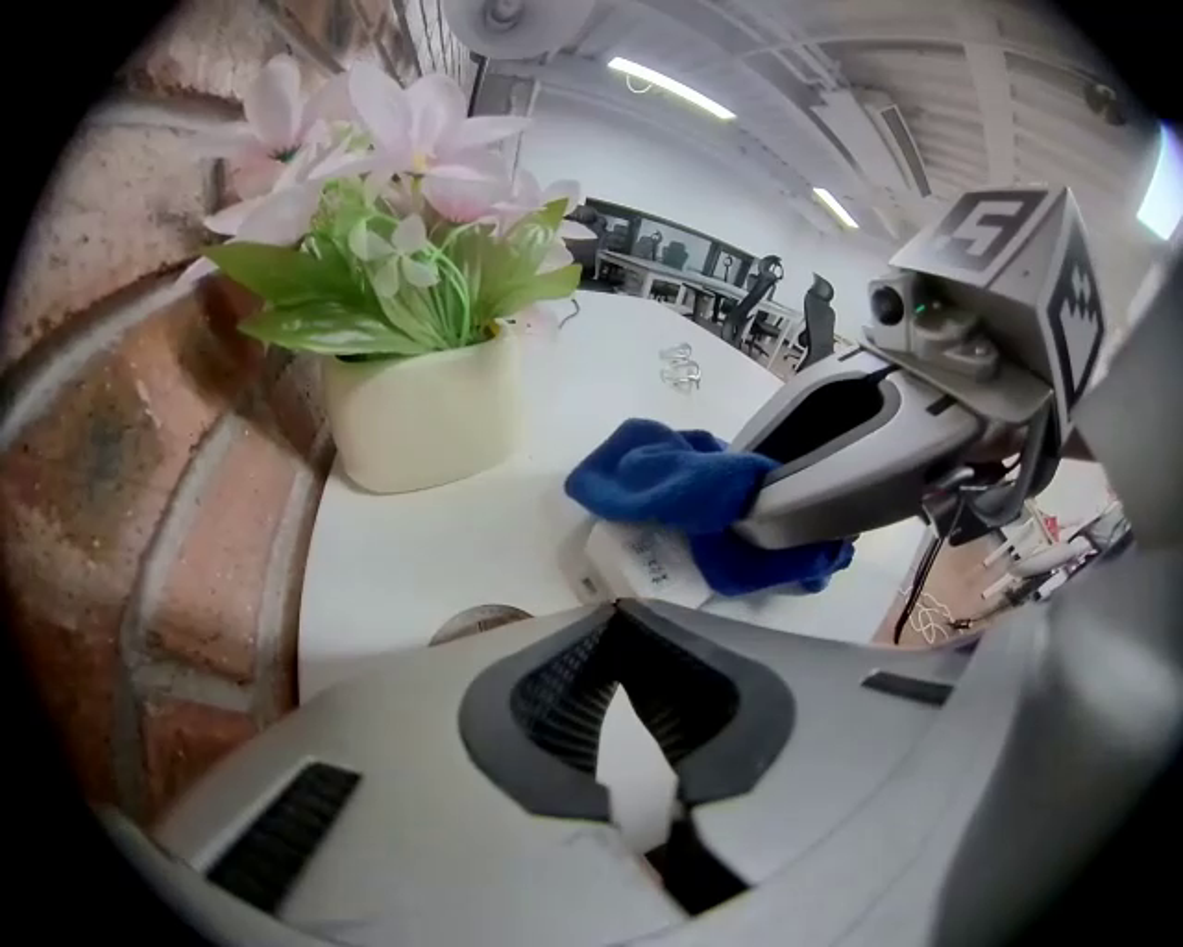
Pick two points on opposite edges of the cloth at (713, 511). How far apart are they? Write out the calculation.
Real size ≈ 4.8 cm
Endpoints: (689, 550), (752, 451)
Size in the image = √((752 - 689)² + (550 - 451)²) = 117 px
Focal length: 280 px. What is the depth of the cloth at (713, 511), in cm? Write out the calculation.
Depth = focal length · real size / size in the image = 280 · 4.8 / 117 = 11.5 cm
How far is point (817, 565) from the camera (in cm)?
9.6
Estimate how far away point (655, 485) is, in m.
0.116
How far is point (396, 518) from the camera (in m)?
0.129
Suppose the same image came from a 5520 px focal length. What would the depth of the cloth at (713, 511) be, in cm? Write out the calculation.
Depth = focal length · real size / size in the image = 5520 · 4.8 / 117 = 226.5 cm
